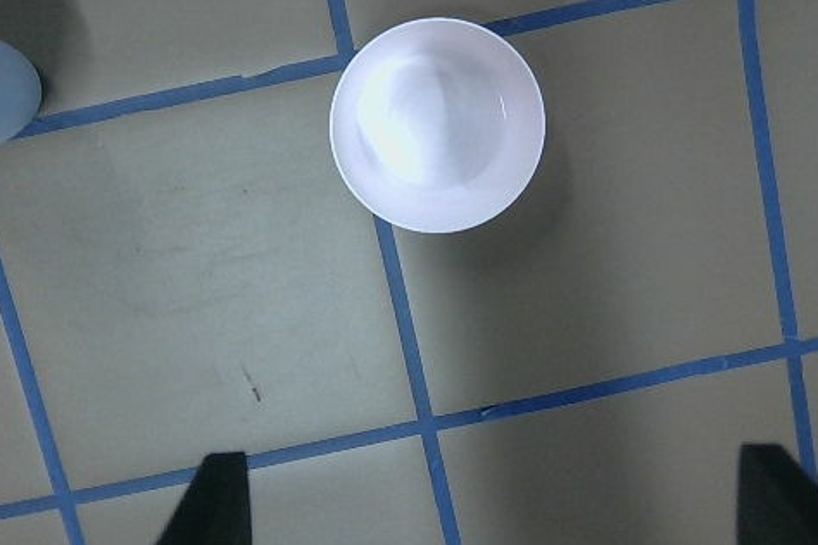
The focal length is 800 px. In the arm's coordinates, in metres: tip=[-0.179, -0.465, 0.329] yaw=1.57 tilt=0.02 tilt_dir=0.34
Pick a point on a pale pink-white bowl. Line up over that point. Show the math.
Pale pink-white bowl: pixel (437, 123)
Going straight down, the gripper lands at: (447, 207)
Gap right in the picture ≈ -0.005 m
Gap up in the picture ≈ 0.048 m
Picture right, in the arm's axes = (cos(yaw), sin(yaw)) = (cos(1.57), sin(1.57)) = (0.001, 1.000)
Picture up, in the arm's axes = (-sin(yaw), cos(yaw)) = (-1.000, 0.001)
Move = gap right * picture right + gap up * picture up = -0.005 * (0.001, 1.000) + 0.048 * (-1.000, 0.001) = (-0.048, -0.005) m
Goal = tip + move = (-0.179, -0.465) + (-0.048, -0.005) = (-0.227, -0.470) m
Length of the move = sqrt((-0.048)^2 + (-0.005)^2) = 0.048 m
Lined up before the move (within 0.02 m)? 0.048 >= 0.02, so no
